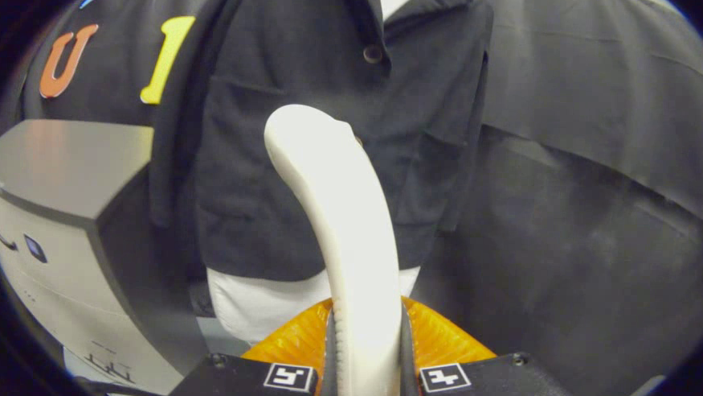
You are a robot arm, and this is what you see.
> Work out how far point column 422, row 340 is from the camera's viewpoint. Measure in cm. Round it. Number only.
9
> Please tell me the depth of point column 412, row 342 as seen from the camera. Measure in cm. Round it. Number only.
9
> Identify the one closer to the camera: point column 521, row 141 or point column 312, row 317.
point column 312, row 317
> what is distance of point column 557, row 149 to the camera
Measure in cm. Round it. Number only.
29
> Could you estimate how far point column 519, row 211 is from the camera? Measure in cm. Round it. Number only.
36
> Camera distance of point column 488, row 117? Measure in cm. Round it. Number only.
40
